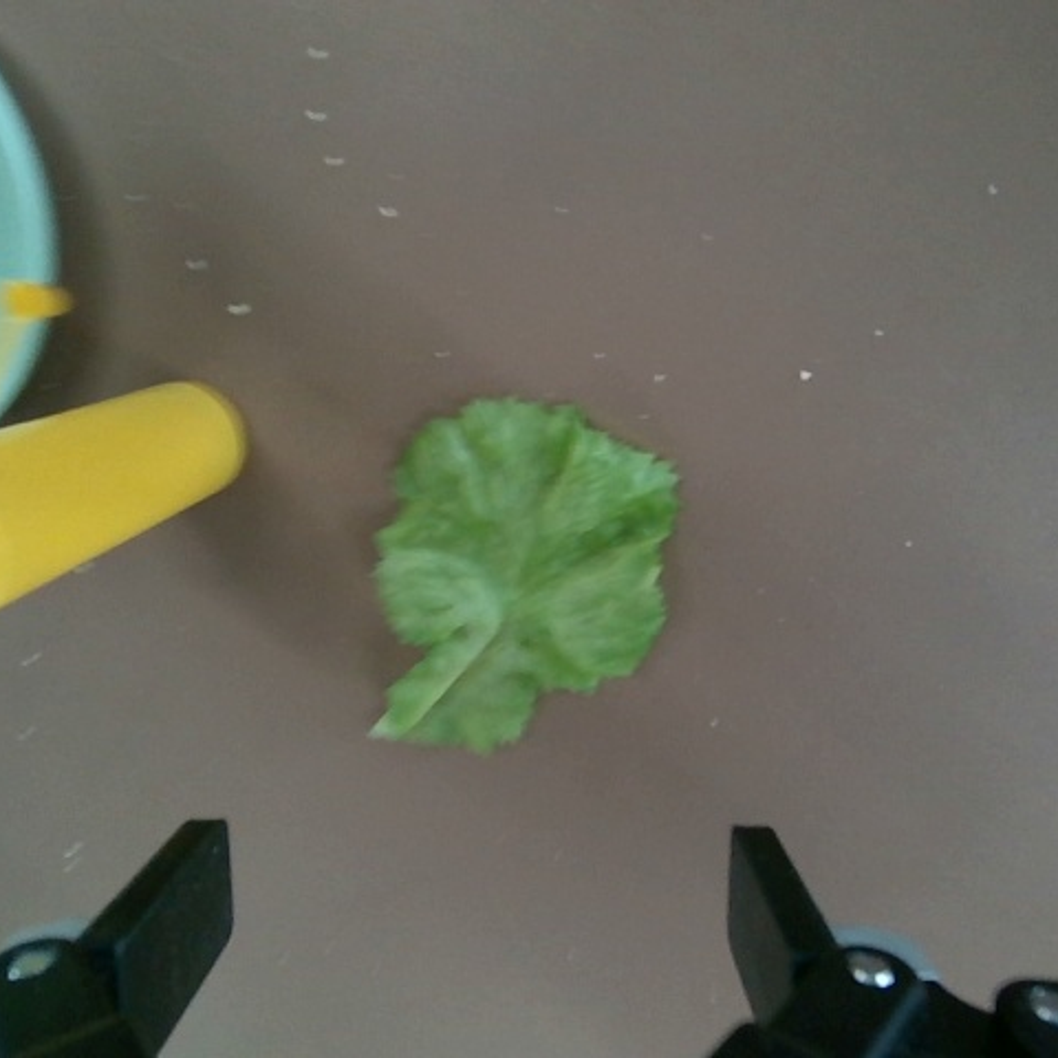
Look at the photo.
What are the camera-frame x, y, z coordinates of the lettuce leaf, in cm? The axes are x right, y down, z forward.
[-0.9, 0.8, 33.5]
